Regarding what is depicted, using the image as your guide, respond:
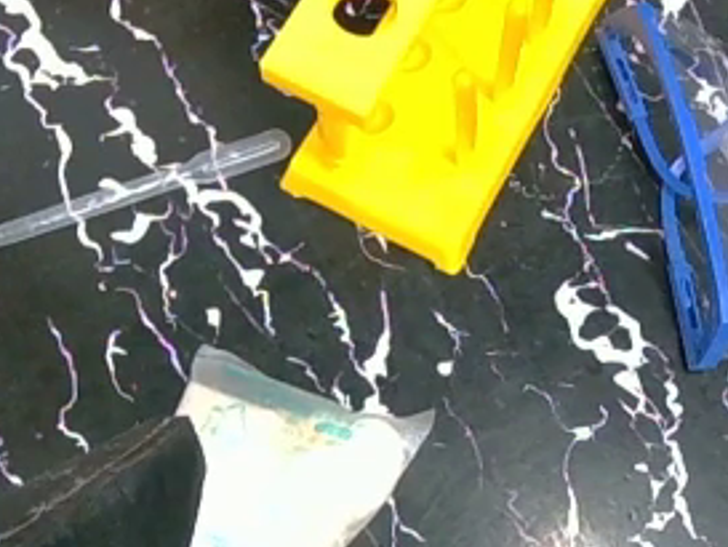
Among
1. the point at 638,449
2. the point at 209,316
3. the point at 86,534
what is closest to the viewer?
the point at 86,534

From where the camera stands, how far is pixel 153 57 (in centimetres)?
44.6

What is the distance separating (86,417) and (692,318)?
0.758ft

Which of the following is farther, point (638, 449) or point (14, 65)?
point (14, 65)

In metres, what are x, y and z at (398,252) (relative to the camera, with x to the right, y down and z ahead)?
(0.015, -0.008, 0.414)

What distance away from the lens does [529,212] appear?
417 mm

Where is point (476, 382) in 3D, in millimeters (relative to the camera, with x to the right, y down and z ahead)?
(43, 42, 395)

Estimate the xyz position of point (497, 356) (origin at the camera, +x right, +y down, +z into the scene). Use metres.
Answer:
(0.052, 0.032, 0.398)

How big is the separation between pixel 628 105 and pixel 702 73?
41mm

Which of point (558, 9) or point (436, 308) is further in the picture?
point (558, 9)

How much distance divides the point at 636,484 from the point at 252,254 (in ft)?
0.565

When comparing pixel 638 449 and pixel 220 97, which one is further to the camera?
pixel 220 97

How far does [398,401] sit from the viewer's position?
1.295 ft

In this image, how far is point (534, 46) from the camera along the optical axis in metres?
0.427

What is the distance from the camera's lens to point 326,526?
34.3 centimetres

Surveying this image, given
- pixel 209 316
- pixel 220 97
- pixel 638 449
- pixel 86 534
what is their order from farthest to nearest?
pixel 220 97, pixel 209 316, pixel 638 449, pixel 86 534

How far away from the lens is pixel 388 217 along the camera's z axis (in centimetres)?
40.5

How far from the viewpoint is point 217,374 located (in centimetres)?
39.0

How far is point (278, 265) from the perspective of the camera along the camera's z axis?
0.414m

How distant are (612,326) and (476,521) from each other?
0.303 feet

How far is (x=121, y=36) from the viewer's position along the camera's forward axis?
0.450 m

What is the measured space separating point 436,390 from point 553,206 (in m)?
0.090

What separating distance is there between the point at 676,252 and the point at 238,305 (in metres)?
0.173
